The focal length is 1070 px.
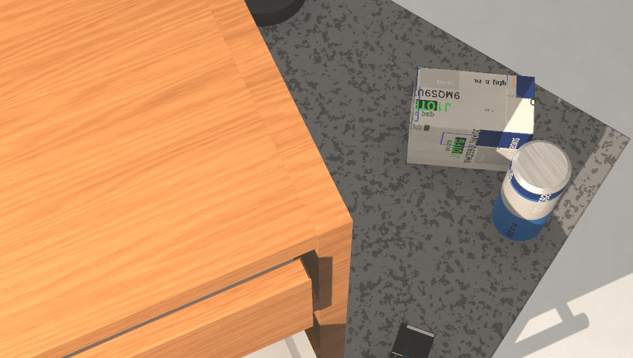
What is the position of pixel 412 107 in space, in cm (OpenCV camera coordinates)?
(9.7, -7.3, 107.5)

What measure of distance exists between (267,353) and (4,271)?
236 mm

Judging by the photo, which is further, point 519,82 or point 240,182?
point 519,82

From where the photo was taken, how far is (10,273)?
18.74 inches

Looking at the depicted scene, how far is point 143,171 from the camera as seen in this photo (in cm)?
49.5

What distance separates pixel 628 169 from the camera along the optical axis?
178.9 centimetres

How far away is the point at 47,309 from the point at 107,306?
2.6cm

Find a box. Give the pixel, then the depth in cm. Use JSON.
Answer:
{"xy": [469, 118], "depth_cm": 101.2}

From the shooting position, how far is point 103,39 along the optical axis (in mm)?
522

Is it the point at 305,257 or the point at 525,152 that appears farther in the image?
the point at 525,152

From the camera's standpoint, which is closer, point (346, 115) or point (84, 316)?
point (84, 316)

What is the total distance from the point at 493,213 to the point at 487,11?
0.928m

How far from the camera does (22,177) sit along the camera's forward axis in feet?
1.621

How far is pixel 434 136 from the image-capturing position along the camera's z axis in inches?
40.56

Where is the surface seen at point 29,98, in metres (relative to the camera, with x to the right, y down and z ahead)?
(-0.137, -0.038, 0.510)

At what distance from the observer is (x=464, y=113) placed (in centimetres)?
101.4

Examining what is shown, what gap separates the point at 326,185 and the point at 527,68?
1.435 m

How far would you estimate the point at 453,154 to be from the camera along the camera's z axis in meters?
1.062
